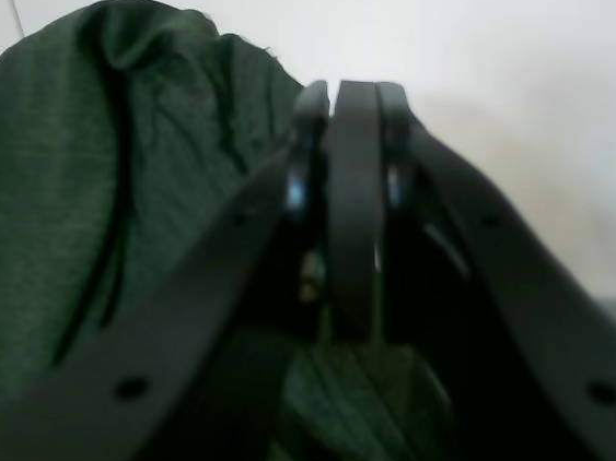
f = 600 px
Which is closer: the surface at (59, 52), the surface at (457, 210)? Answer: The surface at (457, 210) is nearer.
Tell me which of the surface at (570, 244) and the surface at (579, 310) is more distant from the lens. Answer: I think the surface at (570, 244).
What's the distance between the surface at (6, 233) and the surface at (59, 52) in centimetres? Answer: Straight line: 5.8cm.
